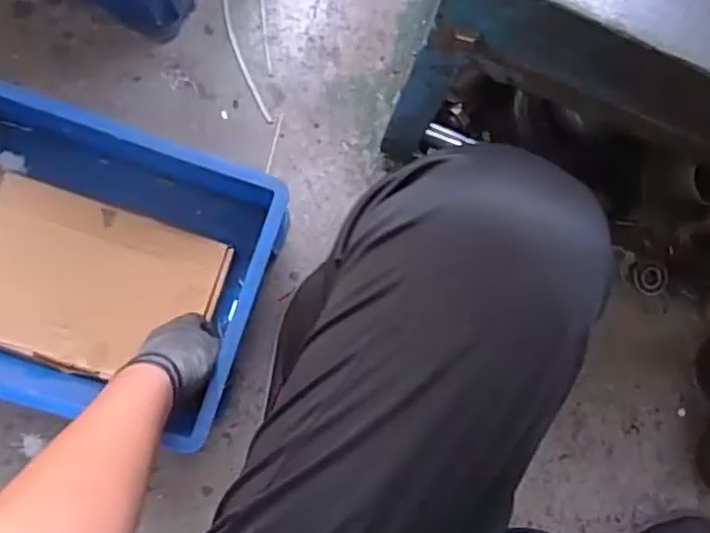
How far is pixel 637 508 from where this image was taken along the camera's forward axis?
82.1 cm

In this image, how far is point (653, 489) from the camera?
2.703 feet

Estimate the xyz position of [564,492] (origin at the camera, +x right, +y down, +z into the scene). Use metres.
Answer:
(0.278, 0.298, 0.810)

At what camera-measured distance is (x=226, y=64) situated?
81.8 cm

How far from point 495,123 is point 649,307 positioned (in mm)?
325

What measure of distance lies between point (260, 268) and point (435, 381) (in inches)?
14.16

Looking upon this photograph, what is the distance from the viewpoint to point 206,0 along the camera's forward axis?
32.35 inches

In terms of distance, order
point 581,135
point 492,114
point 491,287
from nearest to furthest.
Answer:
point 491,287
point 581,135
point 492,114

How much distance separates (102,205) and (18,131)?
0.139 meters

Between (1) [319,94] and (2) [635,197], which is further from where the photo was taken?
(1) [319,94]

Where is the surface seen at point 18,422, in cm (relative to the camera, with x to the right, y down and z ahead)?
(-40.0, 18.9, 77.6)

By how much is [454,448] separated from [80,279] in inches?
22.07

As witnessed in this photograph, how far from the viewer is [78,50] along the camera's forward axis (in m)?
0.816

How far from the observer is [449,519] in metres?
0.363

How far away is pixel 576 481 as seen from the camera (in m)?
0.809

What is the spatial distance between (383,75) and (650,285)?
17.65 inches

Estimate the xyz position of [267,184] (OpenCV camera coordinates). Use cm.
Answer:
(-8.8, -8.3, 67.2)

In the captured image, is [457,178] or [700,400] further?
[700,400]

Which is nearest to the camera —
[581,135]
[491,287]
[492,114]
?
[491,287]

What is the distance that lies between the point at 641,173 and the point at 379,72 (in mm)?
348

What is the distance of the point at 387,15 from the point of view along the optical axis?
2.766 feet

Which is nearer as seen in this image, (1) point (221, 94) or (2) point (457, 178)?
(2) point (457, 178)

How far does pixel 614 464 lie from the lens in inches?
32.49
